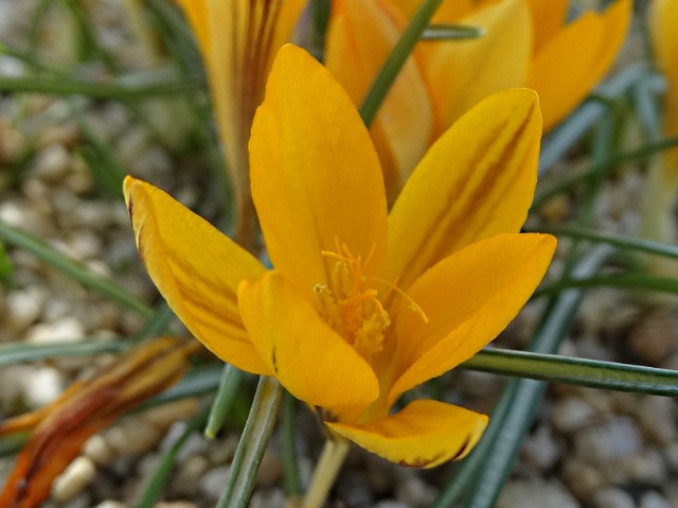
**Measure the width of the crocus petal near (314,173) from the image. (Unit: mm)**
Around 14 mm across.

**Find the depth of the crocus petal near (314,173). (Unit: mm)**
That's 134 mm.

